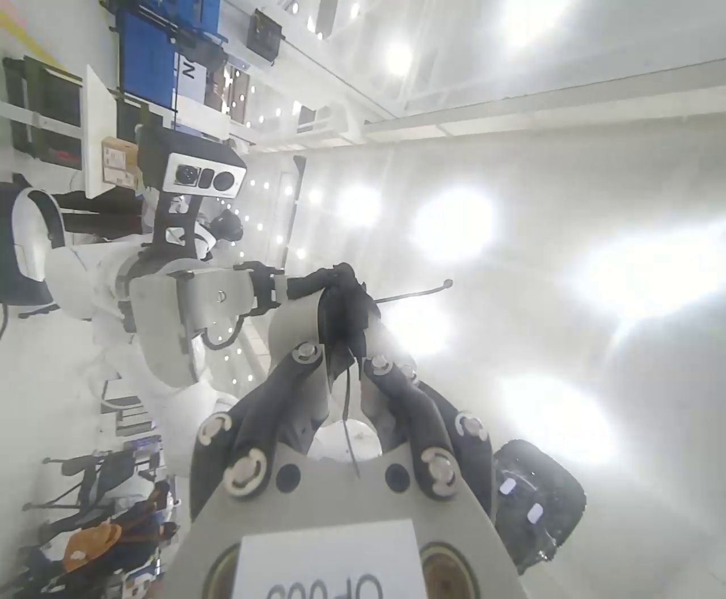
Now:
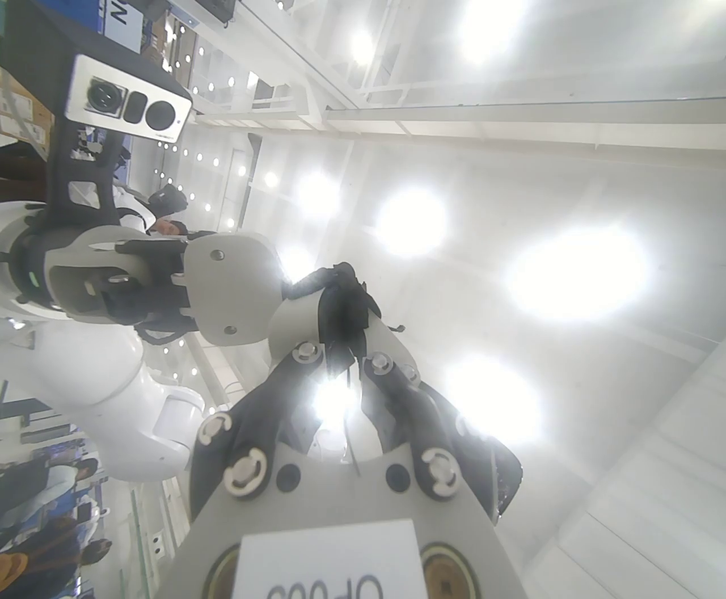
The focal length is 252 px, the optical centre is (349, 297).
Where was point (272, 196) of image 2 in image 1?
[316, 212]
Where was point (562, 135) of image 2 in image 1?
[635, 113]
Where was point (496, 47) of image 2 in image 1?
[544, 32]
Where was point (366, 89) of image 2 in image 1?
[404, 98]
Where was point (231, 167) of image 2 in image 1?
[279, 188]
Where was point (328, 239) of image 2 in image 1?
[369, 248]
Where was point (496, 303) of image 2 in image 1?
[560, 309]
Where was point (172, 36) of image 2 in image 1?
[229, 81]
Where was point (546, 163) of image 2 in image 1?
[616, 146]
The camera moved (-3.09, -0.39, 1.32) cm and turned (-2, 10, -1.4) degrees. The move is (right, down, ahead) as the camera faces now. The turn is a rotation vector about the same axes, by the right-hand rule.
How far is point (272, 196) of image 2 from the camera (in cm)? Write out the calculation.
In image 1: (316, 212)
Lens distortion: small
Without the rotation = (316, 212) rotated by (2, -10, 1.4) degrees = (271, 197)
Disparity in x = 271 - 272 = -1 px, too small to triangulate
Depth ≈ 588.5 cm
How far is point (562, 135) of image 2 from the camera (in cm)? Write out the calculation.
In image 1: (635, 113)
Lens distortion: small
Without the rotation = (635, 113) rotated by (2, -10, 1.4) degrees = (559, 135)
Disparity in x = 559 - 562 = -3 px, too small to triangulate
Depth ≈ 328.7 cm
